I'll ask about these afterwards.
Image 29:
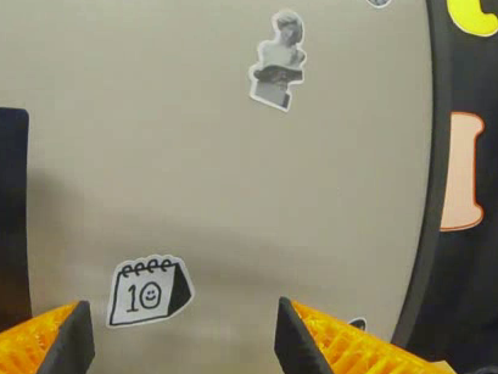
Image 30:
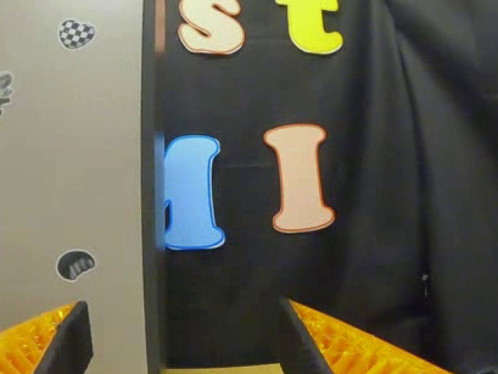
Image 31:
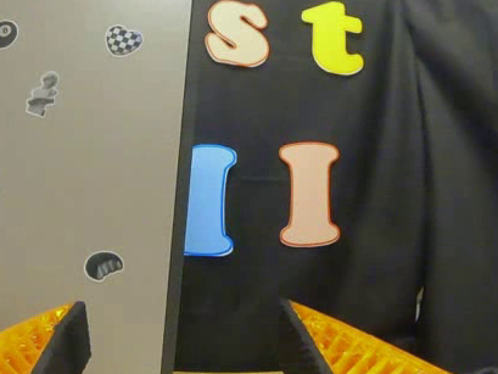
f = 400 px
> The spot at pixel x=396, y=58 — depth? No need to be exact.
111 centimeters
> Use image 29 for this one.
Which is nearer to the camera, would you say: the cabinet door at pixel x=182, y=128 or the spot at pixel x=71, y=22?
The spot at pixel x=71, y=22
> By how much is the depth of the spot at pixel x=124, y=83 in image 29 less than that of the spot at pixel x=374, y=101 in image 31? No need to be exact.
96 centimeters
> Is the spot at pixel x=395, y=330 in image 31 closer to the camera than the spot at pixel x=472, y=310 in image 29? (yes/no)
No
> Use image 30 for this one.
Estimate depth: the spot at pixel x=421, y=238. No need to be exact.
96 centimeters
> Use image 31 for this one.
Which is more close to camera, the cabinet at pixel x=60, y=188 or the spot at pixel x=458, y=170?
The cabinet at pixel x=60, y=188
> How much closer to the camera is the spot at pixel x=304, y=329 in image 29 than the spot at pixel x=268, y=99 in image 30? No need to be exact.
89 centimeters
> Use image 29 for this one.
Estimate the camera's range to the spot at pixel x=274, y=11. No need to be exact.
18 centimeters
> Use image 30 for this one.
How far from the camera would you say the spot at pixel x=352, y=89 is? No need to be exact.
106 centimeters
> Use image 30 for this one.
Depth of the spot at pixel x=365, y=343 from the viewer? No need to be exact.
12 centimeters
